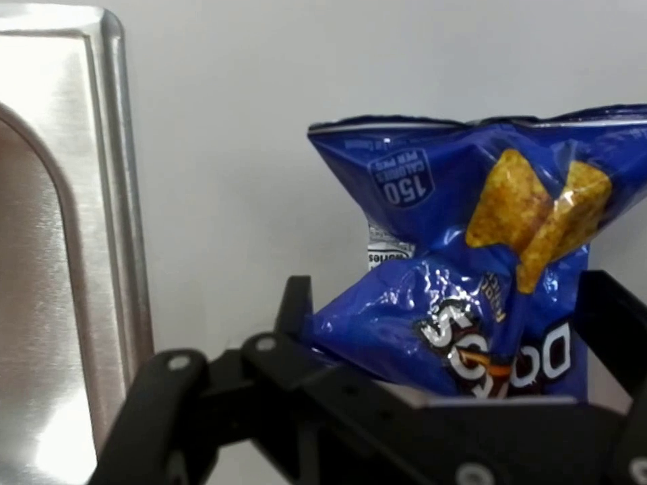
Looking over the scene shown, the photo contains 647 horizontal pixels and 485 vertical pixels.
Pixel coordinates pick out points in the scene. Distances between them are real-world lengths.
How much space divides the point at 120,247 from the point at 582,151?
0.604 ft

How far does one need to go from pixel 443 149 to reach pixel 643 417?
8.7 centimetres

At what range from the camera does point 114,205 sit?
0.215 m

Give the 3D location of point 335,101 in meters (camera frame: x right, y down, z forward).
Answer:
(0.005, -0.057, 0.200)

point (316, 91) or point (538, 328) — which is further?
point (316, 91)

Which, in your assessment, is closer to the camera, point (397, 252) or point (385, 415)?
point (385, 415)

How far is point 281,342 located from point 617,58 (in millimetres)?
172

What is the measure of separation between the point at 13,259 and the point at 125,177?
68 mm

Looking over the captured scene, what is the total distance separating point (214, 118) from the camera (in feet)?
0.672

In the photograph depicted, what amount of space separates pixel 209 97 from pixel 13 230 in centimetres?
10.7

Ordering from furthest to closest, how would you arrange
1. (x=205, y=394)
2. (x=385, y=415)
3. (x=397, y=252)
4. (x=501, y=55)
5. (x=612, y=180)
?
(x=501, y=55)
(x=397, y=252)
(x=612, y=180)
(x=205, y=394)
(x=385, y=415)

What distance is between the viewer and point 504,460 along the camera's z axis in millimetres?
80

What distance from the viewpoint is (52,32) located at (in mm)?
197

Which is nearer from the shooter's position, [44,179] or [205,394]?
[205,394]

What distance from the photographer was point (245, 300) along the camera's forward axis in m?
0.228

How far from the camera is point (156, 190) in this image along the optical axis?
0.216 meters

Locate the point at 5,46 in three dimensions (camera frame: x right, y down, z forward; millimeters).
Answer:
(-123, -76, 199)

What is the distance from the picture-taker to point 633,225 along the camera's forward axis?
0.207 meters

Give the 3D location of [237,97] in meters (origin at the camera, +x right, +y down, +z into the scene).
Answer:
(-0.034, -0.059, 0.202)

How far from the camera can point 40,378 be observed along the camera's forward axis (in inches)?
9.76

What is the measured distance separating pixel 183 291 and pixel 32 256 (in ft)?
0.225

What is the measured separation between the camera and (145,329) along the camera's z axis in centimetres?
23.4

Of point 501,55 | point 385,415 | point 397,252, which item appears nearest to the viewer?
point 385,415
